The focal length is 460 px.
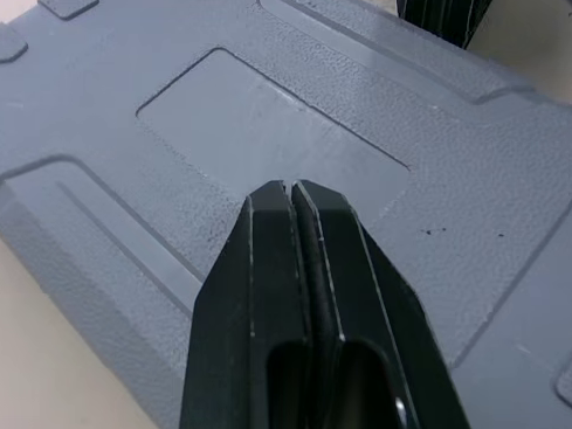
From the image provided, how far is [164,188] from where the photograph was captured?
10.6 cm

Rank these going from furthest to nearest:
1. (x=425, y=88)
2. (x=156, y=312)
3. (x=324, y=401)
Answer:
(x=425, y=88) > (x=156, y=312) > (x=324, y=401)

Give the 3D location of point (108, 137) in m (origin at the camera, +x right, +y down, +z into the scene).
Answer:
(-0.045, -0.020, 0.113)

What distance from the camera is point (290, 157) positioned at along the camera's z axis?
11.0cm

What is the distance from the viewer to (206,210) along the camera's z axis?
0.104 metres

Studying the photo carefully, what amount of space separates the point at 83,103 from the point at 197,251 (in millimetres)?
55

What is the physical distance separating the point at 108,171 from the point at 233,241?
0.053 m

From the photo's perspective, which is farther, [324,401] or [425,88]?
[425,88]

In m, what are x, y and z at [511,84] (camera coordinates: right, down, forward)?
(0.057, -0.033, 0.116)

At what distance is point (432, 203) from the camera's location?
10.1cm

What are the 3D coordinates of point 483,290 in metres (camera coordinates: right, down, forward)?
(0.038, 0.015, 0.091)

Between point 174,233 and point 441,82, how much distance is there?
76 millimetres

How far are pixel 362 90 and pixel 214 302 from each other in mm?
77

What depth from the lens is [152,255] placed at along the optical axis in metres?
0.098

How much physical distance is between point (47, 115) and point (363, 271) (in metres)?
0.096

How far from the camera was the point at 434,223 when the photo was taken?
0.099 m

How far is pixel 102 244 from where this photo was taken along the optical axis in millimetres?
99

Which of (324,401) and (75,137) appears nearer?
(324,401)

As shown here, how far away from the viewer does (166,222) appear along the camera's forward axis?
10.2 cm

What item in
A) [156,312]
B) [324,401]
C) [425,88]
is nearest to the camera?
[324,401]

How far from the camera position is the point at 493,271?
9.3 centimetres

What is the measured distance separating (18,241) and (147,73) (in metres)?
0.055

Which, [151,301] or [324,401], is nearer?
[324,401]
